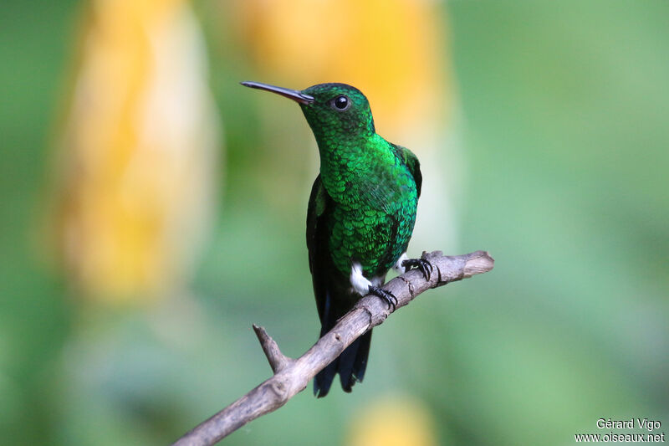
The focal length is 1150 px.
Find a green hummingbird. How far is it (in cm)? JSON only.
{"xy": [354, 212], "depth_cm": 32.9}
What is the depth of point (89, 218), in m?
0.418
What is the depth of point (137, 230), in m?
0.432
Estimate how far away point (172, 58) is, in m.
0.433
